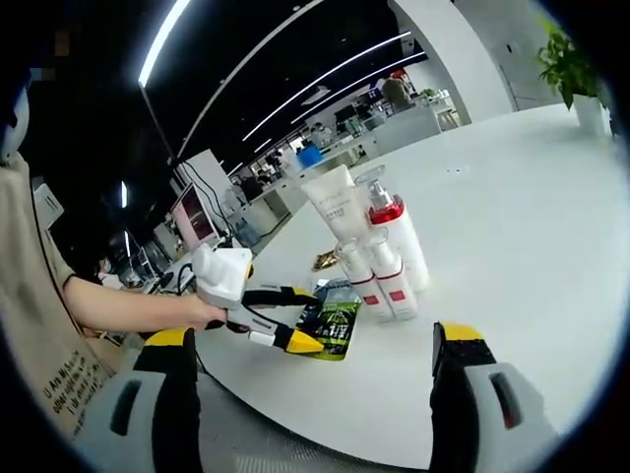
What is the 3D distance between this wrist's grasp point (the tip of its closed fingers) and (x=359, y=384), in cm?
12.7

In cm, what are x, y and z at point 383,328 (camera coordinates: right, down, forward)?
(8.7, 11.7, 23.1)

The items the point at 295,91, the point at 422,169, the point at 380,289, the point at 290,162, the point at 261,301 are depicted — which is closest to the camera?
the point at 380,289

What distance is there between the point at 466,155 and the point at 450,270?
0.472m

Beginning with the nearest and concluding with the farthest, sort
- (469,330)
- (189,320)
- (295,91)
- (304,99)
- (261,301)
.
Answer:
(469,330) → (189,320) → (261,301) → (295,91) → (304,99)

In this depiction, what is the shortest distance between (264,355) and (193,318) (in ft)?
0.443

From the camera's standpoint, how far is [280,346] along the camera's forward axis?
0.231 m

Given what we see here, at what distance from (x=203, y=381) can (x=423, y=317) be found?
41.4 centimetres

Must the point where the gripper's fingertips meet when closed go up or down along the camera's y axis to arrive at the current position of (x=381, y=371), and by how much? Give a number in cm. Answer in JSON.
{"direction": "down", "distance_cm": 9.3}

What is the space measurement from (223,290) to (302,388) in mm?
160

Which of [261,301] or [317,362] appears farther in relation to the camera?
[261,301]

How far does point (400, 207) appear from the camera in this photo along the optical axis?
0.655ft

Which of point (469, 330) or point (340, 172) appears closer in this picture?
point (469, 330)

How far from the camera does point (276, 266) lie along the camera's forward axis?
23.12 inches

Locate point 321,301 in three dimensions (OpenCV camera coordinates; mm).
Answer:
(13, 112, 343)

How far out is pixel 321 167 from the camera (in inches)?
108.78

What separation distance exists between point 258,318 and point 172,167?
1.771 feet

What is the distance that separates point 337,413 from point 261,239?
3667 millimetres

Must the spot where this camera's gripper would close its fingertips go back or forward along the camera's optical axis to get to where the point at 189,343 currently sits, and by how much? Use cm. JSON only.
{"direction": "back", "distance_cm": 4.6}

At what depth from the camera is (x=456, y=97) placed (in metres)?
1.652

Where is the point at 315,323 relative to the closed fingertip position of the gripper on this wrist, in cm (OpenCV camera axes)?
(-0.9, 8.1, 17.4)

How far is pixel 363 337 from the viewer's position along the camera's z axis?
236 millimetres

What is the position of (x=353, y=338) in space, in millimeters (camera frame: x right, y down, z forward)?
(52, 134, 244)

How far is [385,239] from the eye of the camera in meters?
0.183

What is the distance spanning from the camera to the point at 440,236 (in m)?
0.301

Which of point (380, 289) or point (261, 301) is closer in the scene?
point (380, 289)

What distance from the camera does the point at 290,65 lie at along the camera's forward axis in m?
2.777
